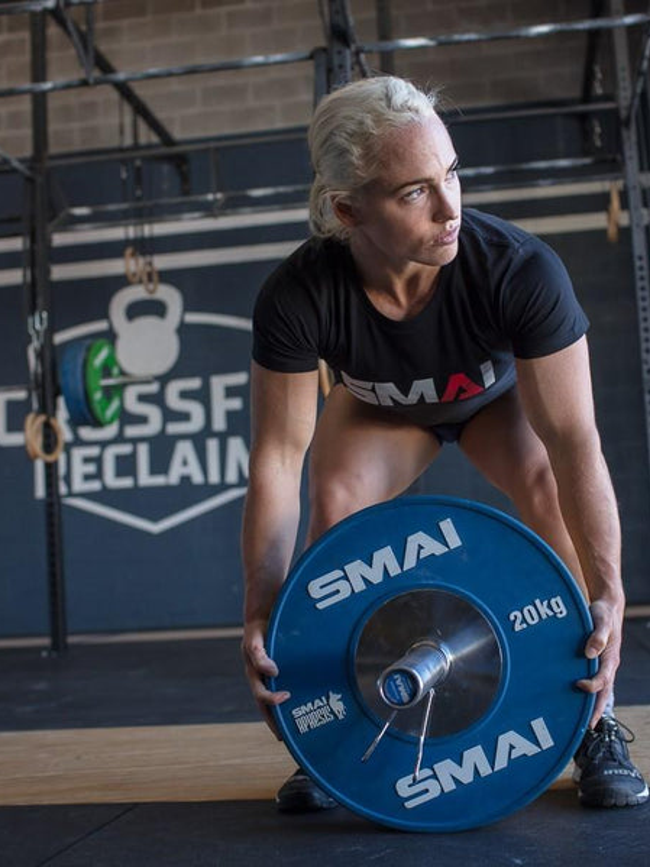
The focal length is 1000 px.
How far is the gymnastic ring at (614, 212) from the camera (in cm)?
468.8
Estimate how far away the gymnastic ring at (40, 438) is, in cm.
456.2
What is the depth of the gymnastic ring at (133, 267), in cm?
562.9
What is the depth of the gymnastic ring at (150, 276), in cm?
552.7
